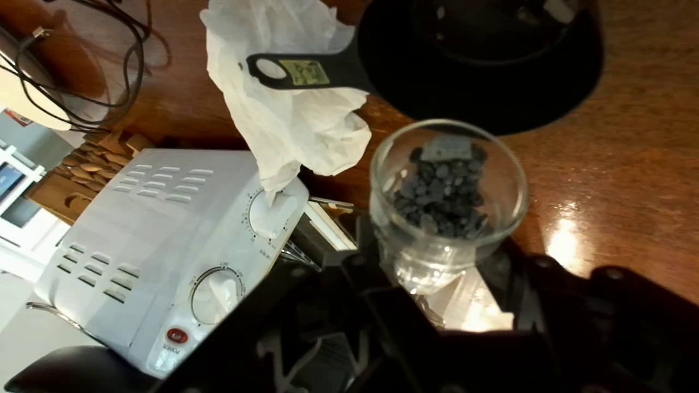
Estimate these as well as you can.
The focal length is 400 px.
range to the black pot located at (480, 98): 17.9 centimetres.
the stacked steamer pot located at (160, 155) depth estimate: Stacked steamer pot not found.
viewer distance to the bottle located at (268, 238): Not found.
